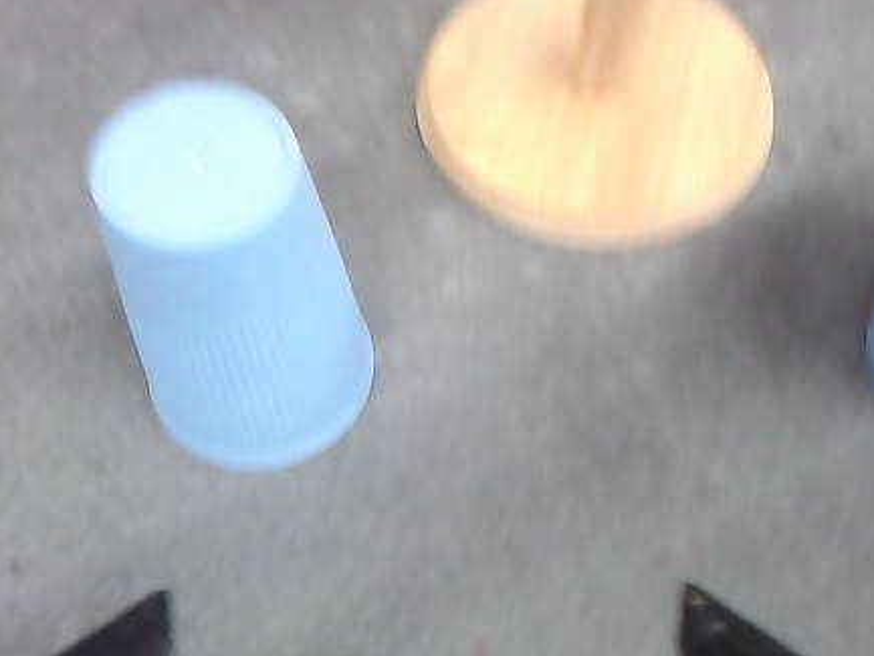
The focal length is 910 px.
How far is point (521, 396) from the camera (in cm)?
34.0
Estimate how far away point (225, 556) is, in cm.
31.3
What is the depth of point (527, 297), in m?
0.361
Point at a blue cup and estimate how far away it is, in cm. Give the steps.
Position in the image: (251, 338)
Opposite edges: (125, 312), (332, 236)
Size in the image = √((332 − 125)² + (312 − 236)²) = 221 px
Physical size ≈ 6.6 cm
Distance = focal length × physical size ÷ size in the image = 910 × 6.6 ÷ 221 = 27.2 cm
